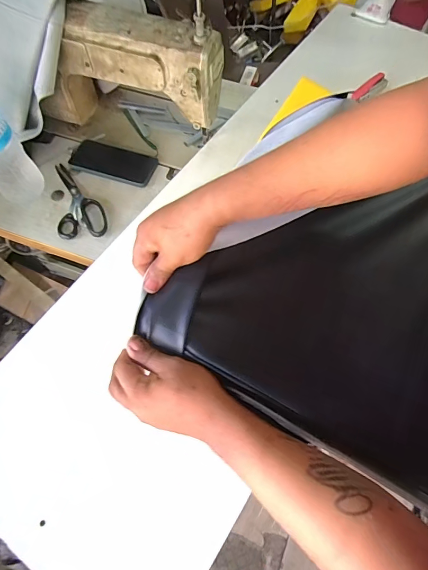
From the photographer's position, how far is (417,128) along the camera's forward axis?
12.84 inches

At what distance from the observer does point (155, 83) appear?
23.59 inches

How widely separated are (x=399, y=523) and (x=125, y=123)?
0.796m

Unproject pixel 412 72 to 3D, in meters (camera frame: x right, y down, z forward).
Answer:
(0.471, -0.502, 0.825)

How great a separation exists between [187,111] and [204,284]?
1.246ft

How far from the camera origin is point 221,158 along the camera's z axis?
69.1cm

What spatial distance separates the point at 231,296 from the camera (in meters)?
0.437

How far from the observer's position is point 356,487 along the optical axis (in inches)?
13.60

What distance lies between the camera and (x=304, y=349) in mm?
441

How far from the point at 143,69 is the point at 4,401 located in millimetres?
558

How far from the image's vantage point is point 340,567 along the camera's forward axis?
318mm

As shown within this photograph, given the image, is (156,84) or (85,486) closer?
(85,486)

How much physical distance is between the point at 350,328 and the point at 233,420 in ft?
0.635

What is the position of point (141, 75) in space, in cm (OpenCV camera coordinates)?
(-12.1, -35.0, 59.5)

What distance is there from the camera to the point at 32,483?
49.7cm

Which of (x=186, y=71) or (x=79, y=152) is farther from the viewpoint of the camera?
(x=79, y=152)

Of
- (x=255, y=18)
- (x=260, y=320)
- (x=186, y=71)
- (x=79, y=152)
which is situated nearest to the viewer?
(x=260, y=320)

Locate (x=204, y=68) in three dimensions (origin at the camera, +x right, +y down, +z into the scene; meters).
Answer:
(-0.014, -0.341, 0.556)

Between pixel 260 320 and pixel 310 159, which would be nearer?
pixel 310 159

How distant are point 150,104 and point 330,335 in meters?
0.640

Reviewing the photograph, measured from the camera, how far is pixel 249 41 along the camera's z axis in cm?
174.9

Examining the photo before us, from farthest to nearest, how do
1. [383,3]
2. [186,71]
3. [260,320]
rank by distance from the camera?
[383,3] → [186,71] → [260,320]

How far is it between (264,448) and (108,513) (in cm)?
27.9
